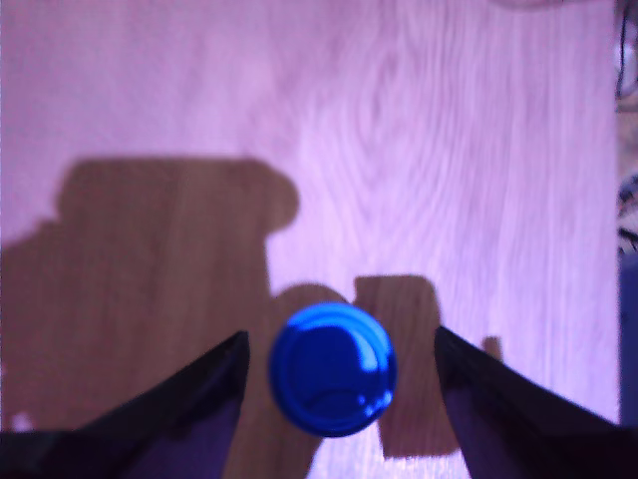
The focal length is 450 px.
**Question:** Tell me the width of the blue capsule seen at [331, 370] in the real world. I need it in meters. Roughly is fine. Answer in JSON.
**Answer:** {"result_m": 0.04}

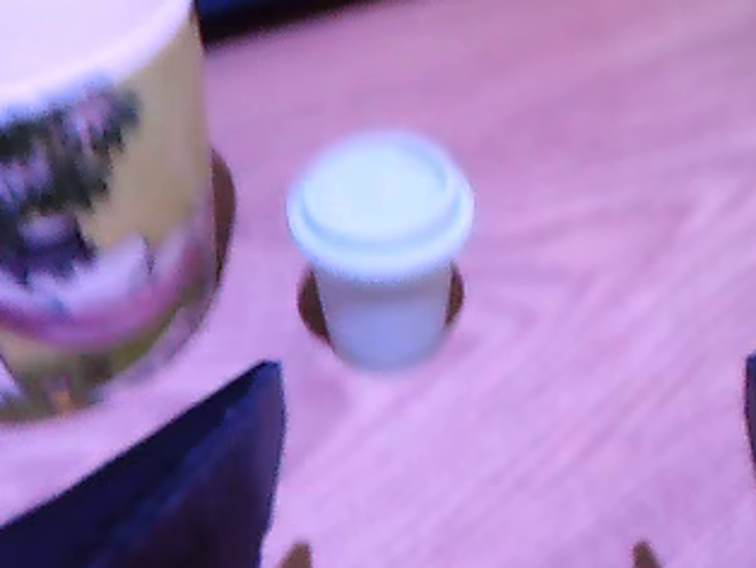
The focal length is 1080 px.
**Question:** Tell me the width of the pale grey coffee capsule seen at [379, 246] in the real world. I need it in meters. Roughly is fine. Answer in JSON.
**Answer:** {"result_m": 0.04}

